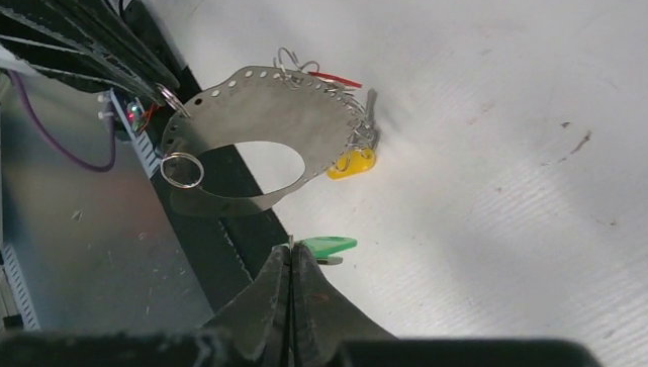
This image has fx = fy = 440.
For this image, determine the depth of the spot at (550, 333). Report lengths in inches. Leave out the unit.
11.7
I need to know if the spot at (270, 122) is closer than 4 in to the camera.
No
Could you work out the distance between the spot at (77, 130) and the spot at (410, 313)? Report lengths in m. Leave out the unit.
0.517
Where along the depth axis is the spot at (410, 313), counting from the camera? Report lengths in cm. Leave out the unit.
34.7
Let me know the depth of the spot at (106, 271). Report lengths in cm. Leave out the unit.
54.7
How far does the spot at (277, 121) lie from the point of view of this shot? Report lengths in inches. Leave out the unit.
9.7
